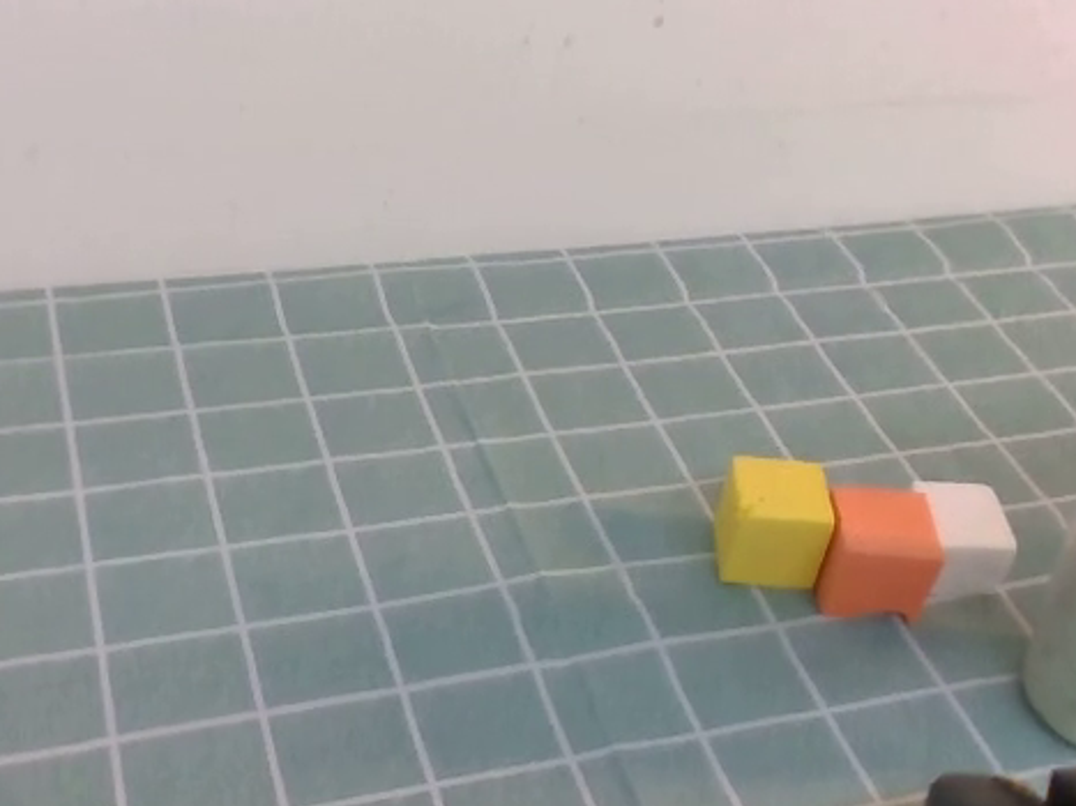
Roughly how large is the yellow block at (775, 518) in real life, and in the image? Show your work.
Actual size ≈ 4.8 cm
Edge pixels: (768, 586), (782, 460)
Apparent size = √((782 - 768)² + (586 - 460)²) = 127 px
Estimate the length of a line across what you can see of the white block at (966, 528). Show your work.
Actual size ≈ 4.3 cm
Edge pixels: (961, 483), (975, 593)
Apparent size = √((975 - 961)² + (593 - 483)²) = 111 px
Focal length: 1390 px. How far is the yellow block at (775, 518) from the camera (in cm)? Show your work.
Depth = focal length · actual size / apparent size = 1390 · 4.8 / 127 = 52.5 cm
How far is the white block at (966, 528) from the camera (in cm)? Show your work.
Depth = focal length · actual size / apparent size = 1390 · 4.3 / 111 = 53.8 cm
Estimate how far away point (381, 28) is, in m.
0.595
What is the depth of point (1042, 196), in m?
0.781
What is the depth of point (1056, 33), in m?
0.710
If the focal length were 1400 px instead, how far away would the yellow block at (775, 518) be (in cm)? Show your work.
Depth = focal length · actual size / apparent size = 1400 · 4.8 / 127 = 52.9 cm
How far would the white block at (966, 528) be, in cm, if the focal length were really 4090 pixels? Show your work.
Depth = focal length · actual size / apparent size = 4090 · 4.3 / 111 = 158.4 cm
